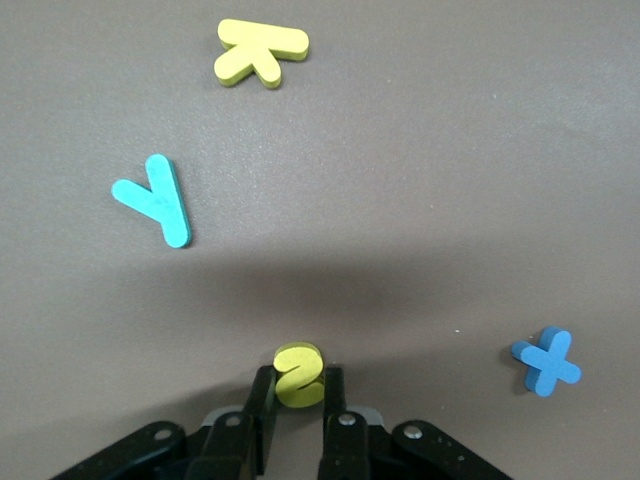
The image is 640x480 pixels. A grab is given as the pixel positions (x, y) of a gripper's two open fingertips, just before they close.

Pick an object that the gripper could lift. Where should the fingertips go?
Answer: [[128, 112], [182, 294]]

